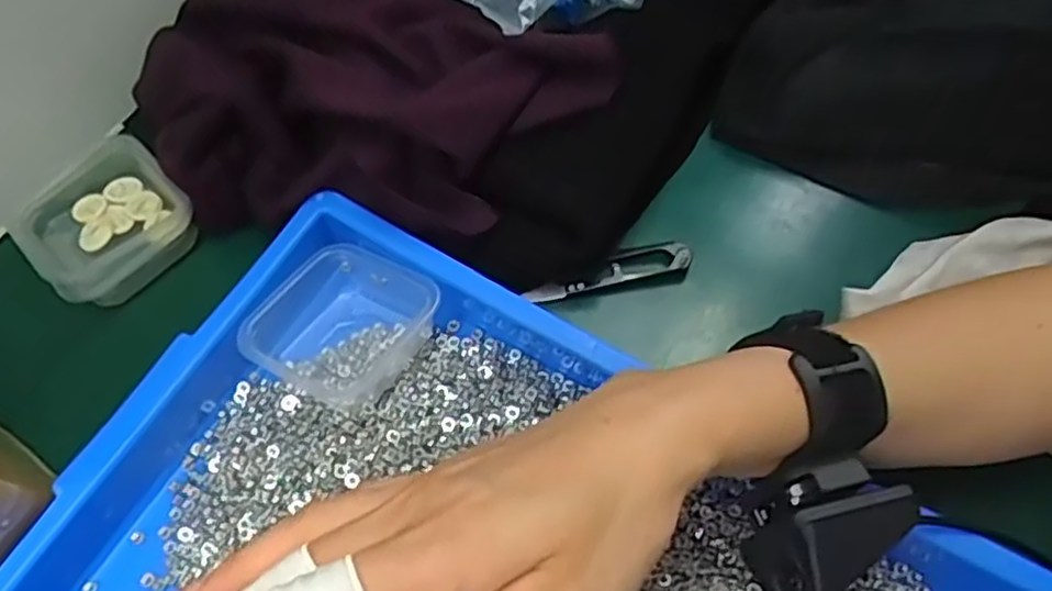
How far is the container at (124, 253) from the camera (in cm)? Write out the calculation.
Endpoints: (43, 279), (167, 177)
True size ≈ 9.2 cm
Size in the image = √((167 − 43)² + (279 − 177)²) = 161 px
Focal length ≈ 780 px
Distance = focal length × true size / size in the image = 780 × 9.2 / 161 = 44.6 cm
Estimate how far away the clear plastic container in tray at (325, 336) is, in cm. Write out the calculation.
Endpoints: (281, 283), (409, 364)
True size ≈ 7.8 cm
Size in the image = √((409 − 281)² + (364 − 283)²) = 151 px
Distance = focal length × true size / size in the image = 780 × 7.8 / 151 = 40.3 cm
